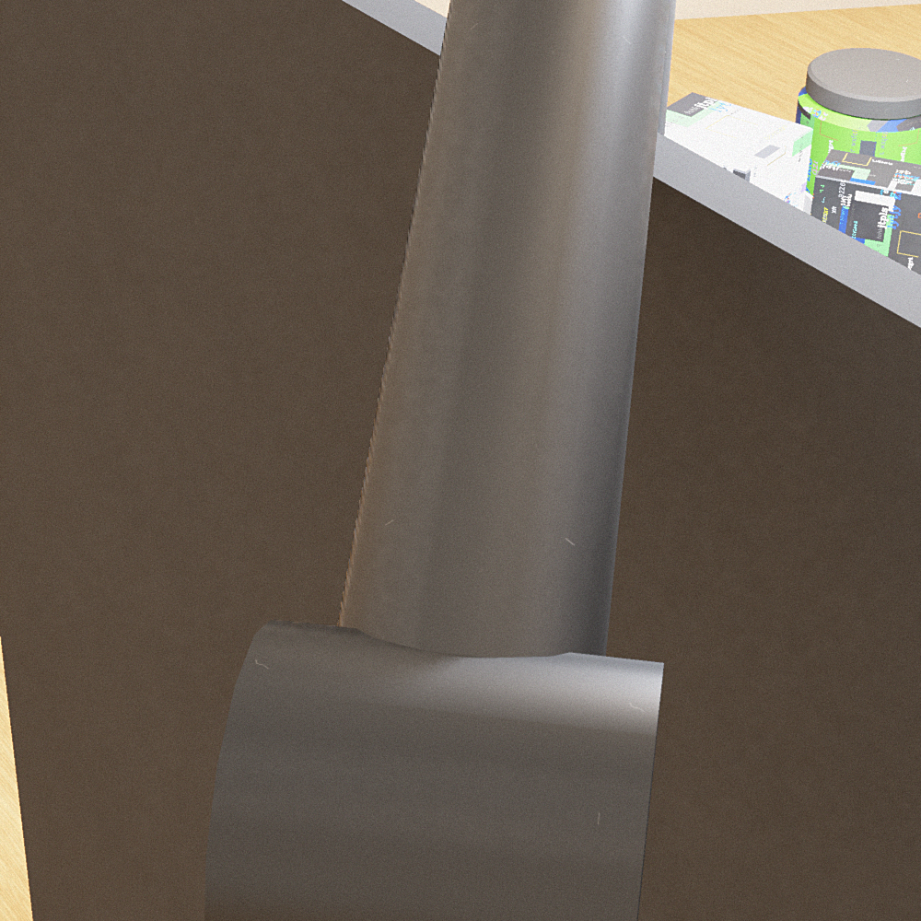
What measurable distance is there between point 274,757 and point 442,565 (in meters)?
0.057

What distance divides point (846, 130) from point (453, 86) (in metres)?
0.797

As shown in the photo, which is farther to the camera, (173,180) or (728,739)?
(173,180)

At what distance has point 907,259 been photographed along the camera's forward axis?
1.114 meters

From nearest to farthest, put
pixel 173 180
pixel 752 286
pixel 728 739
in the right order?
pixel 752 286 → pixel 728 739 → pixel 173 180

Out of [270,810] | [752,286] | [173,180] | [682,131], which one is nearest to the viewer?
[270,810]

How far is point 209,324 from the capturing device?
33.22 inches

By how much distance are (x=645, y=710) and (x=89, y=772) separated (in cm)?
76.9

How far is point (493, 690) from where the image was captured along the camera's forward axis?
412 mm

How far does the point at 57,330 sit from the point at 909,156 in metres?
0.565

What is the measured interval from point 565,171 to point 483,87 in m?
0.035

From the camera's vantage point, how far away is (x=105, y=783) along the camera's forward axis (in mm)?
1117

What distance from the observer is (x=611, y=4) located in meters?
0.531

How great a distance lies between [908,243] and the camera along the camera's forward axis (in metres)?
1.109

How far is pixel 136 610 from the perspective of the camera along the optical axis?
100.3cm

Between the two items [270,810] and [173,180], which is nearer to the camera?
[270,810]

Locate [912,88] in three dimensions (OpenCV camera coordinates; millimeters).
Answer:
(271, -223, 1280)

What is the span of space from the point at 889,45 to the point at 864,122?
9.416 ft

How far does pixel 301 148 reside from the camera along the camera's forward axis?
2.428 feet

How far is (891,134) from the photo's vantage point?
1276mm

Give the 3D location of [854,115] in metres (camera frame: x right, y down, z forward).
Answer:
(0.236, -0.207, 1.276)

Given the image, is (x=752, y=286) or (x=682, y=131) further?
(x=682, y=131)

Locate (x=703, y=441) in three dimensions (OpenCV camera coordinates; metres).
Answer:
(0.069, -0.005, 0.603)
